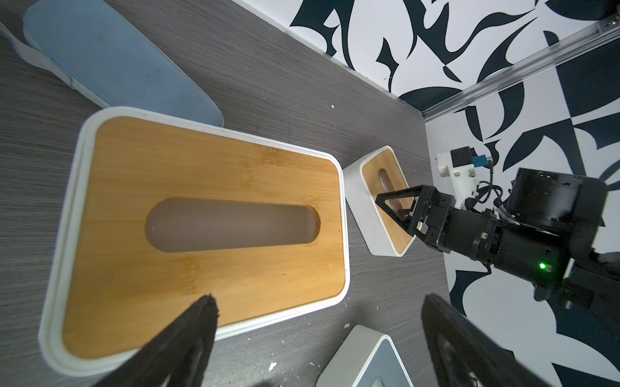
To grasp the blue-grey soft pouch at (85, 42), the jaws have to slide left.
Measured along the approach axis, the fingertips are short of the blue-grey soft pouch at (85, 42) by 177 mm.
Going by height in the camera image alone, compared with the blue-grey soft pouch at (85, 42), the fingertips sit lower.
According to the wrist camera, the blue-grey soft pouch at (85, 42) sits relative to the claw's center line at 109 mm up.
